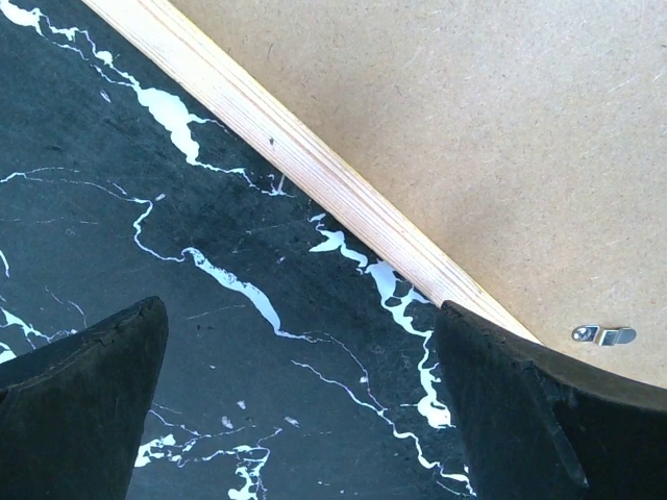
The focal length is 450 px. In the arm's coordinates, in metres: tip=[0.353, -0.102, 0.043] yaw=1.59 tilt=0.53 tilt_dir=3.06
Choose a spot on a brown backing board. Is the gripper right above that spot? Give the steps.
Brown backing board: at (543, 122)
Going straight down, the gripper lands at: (296, 278)
Gap right in the picture ≈ 0.081 m
Gap up in the picture ≈ 0.058 m
Picture right, in the arm's axes = (cos(yaw), sin(yaw)) = (cos(1.59), sin(1.59)) = (-0.019, 1.000)
Picture up, in the arm's axes = (-sin(yaw), cos(yaw)) = (-1.000, -0.019)
Move = gap right * picture right + gap up * picture up = 0.081 * (-0.019, 1.000) + 0.058 * (-1.000, -0.019) = (-0.060, 0.080) m
New position = tip + move = (0.353, -0.102) + (-0.060, 0.080) = (0.293, -0.022) m
Distance to move = sqrt((-0.060)^2 + 0.080^2) = 0.100 m
Lined up (within 0.02 m)? 0.100 >= 0.02, so no
